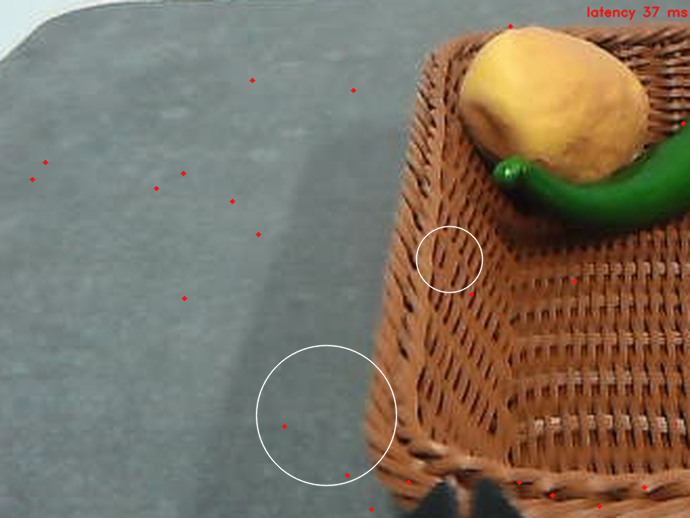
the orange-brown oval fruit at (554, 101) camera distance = 0.342 m
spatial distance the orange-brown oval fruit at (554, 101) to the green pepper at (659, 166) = 0.058 m
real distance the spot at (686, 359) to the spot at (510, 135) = 0.104 m
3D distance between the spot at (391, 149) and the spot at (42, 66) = 0.271 m
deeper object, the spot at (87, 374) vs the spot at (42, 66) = the spot at (42, 66)
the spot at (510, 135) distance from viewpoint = 0.348 m
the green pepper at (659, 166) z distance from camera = 0.367 m
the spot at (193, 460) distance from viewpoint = 0.305 m
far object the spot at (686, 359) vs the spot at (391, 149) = the spot at (391, 149)
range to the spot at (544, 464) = 0.273 m
